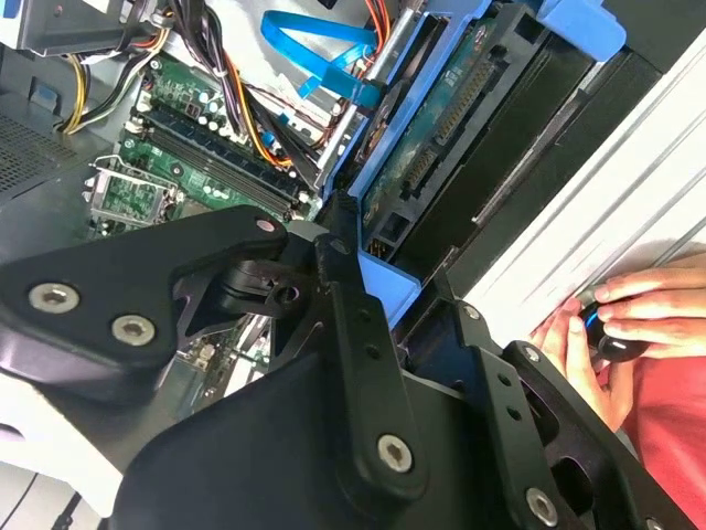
Prompt: How far into the scene is point (x=450, y=51), counting from the camera, in centimeters? Leave out the unit.
Response: 13

Prompt: How far into the scene is point (x=451, y=223), counting from the camera, in centimeters? Leave out the unit.
Response: 13

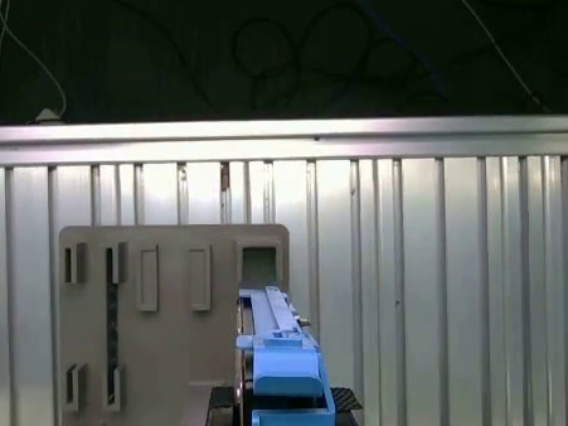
Prompt: How far into the scene is point (x=307, y=100), counting from the camera, in centimeters? Leave out the unit.
Response: 132

Prompt: How far into the scene is point (x=85, y=87), counting from the camera, in centimeters? Leave out the unit.
Response: 127

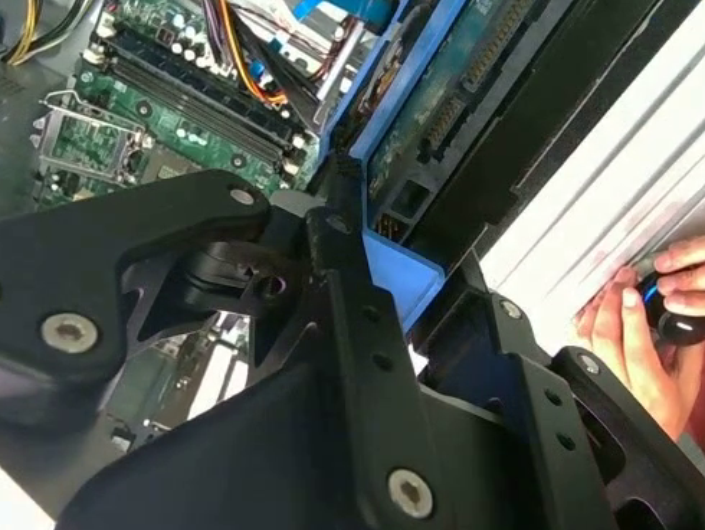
Prompt: How far into the scene is point (x=617, y=464), counting from the camera, in centimeters? Leave out the unit.
Response: 10

Prompt: How far into the scene is point (x=675, y=121), counting from the camera, in centimeters? Leave out the unit.
Response: 41

